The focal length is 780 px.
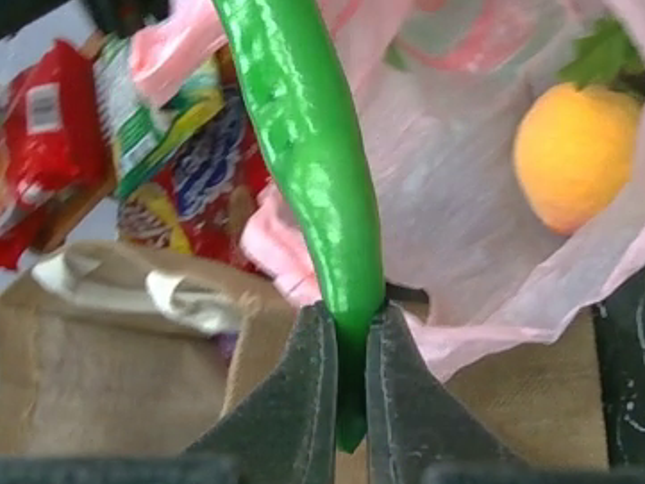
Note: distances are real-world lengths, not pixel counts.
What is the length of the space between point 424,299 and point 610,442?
0.18m

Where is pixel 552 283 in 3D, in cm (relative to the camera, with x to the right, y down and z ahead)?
(9.5, 1.7, 31.4)

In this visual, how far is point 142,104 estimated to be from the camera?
0.55 metres

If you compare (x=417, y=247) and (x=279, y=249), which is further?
(x=417, y=247)

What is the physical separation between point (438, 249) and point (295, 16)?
0.28 meters

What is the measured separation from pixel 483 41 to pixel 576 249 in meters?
0.18

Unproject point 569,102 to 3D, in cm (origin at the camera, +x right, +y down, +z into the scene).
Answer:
(12.7, -7.2, 38.9)

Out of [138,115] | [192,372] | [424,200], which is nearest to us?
[424,200]

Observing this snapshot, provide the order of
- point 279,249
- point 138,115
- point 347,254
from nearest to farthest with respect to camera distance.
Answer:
point 347,254 < point 279,249 < point 138,115

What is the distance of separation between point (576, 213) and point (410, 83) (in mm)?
120

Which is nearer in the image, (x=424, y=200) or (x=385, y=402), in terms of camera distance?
(x=385, y=402)

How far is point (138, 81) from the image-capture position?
0.29 metres

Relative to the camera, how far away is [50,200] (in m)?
0.66

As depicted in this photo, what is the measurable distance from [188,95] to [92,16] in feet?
0.56

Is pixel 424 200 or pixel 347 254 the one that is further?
pixel 424 200

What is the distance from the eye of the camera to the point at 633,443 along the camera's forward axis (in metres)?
0.46

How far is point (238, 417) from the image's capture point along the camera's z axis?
9.1cm

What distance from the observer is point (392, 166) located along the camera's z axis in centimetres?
42.2

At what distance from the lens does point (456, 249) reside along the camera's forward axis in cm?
39.4

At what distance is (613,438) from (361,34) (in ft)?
0.94

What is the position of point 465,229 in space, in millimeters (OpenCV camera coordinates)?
(74, -7, 398)

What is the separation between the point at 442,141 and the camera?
42.5 cm

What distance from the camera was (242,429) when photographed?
8.6 centimetres
